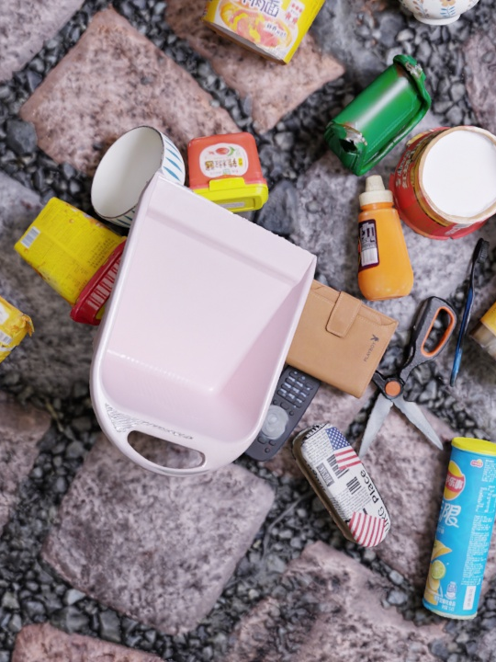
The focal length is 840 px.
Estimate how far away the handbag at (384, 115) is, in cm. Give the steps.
Endpoints: (338, 157), (423, 72)
Real span ≈ 13.9 cm
Span in the image = sqrt((423 - 338)^2 + (157 - 72)^2) = 120 px
Distance from the camera = focal length * real span / span in the image = 840 * 13.9 / 120 = 97.3 cm
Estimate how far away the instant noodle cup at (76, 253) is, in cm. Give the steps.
Endpoints: (20, 237), (110, 293)
Real span ≈ 12.1 cm
Span in the image = sqrt((110 - 20)^2 + (293 - 237)^2) = 106 px
Distance from the camera = focal length * real span / span in the image = 840 * 12.1 / 106 = 95.9 cm
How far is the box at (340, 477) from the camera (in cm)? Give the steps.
Endpoints: (308, 429), (380, 542)
Real span ≈ 16.3 cm
Span in the image = sqrt((380 - 308)^2 + (542 - 429)^2) = 134 px
Distance from the camera = focal length * real span / span in the image = 840 * 16.3 / 134 = 102.2 cm
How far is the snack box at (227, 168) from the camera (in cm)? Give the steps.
Endpoints: (187, 184), (267, 185)
Real span ≈ 9.3 cm
Span in the image = sqrt((267 - 187)^2 + (185 - 184)^2) = 80 px
Distance from the camera = focal length * real span / span in the image = 840 * 9.3 / 80 = 97.7 cm
